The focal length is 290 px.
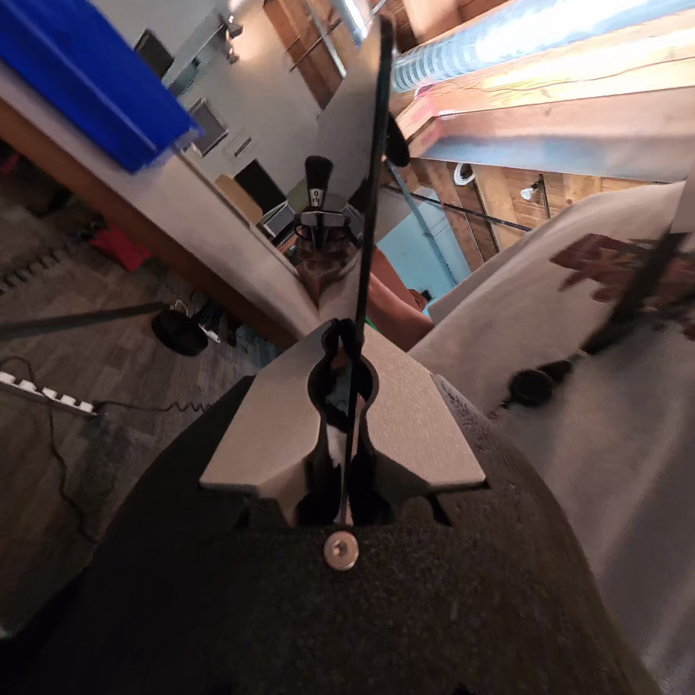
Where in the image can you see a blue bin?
[86,75]

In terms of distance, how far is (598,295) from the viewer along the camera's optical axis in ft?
1.074

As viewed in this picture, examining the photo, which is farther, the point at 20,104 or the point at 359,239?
the point at 20,104

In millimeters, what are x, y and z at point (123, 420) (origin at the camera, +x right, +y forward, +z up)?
(-1025, 1333, -334)

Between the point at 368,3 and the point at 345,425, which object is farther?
the point at 368,3

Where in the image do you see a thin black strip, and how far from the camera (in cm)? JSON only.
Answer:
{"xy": [370, 195], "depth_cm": 9.1}

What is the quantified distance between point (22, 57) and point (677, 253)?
0.710 metres

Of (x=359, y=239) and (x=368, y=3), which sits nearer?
(x=359, y=239)

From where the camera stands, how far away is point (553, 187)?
123.17 inches

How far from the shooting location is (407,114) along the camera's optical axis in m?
2.908

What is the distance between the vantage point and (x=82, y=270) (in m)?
1.752

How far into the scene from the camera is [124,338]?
166.9 centimetres

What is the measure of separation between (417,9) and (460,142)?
1.216 m

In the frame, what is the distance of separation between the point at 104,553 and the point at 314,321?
0.697 m

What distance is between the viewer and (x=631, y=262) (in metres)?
0.322

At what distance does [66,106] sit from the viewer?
1.128 ft

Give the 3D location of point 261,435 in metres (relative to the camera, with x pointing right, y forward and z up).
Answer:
(-0.022, 0.075, -0.023)

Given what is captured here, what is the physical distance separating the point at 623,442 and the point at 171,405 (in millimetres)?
1836

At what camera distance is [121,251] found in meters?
2.009

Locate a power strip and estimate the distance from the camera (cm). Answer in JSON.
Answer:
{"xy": [49, 395], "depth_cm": 112.0}
